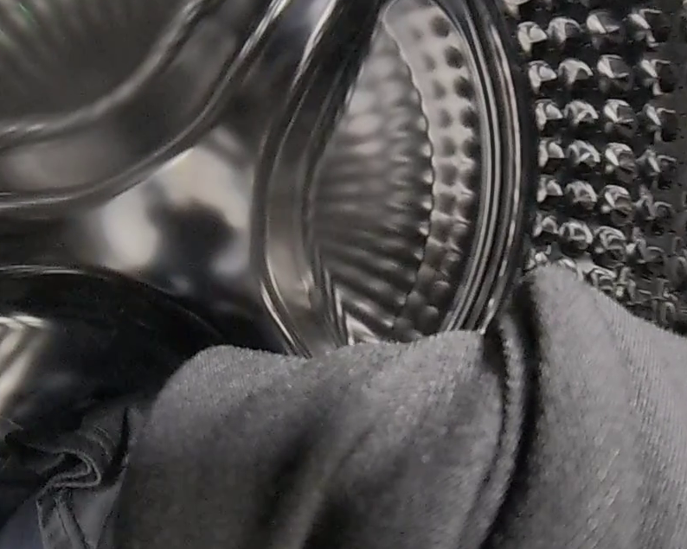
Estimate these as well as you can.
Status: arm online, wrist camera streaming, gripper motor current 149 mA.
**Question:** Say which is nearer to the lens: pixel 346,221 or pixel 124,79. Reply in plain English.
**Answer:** Pixel 124,79 is nearer.

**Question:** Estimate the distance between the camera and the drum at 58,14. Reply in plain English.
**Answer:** I'd estimate 7.4 in.

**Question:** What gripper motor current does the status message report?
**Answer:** The reported gripper motor current is 149 mA.

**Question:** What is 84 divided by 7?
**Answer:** Twelve

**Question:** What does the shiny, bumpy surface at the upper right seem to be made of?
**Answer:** It seems to be made of metal.

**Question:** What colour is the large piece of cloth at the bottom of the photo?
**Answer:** The cloth is grey.

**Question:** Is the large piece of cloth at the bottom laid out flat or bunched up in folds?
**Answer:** It is bunched up in loose folds.

